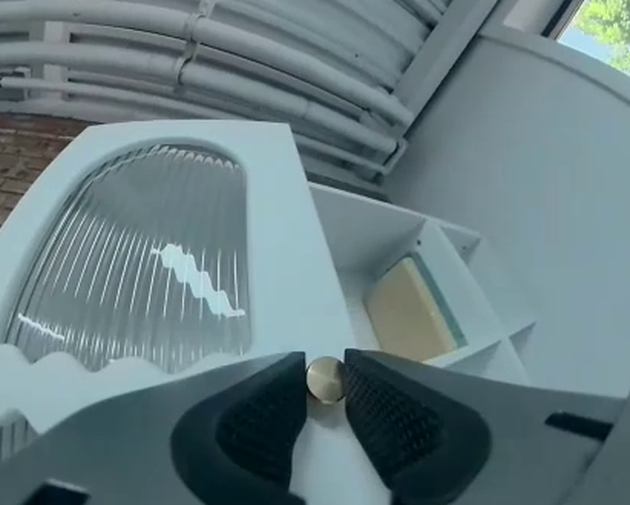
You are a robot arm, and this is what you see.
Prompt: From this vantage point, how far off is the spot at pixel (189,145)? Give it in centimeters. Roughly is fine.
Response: Around 19 centimeters.

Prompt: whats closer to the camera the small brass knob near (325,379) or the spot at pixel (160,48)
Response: The small brass knob near (325,379).

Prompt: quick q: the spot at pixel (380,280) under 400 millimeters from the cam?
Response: No.

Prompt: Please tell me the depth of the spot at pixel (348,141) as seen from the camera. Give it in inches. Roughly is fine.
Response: Around 43 inches.

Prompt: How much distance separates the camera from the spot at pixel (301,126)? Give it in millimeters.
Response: Around 975 millimeters.

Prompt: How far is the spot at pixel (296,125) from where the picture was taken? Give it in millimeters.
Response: Around 965 millimeters.

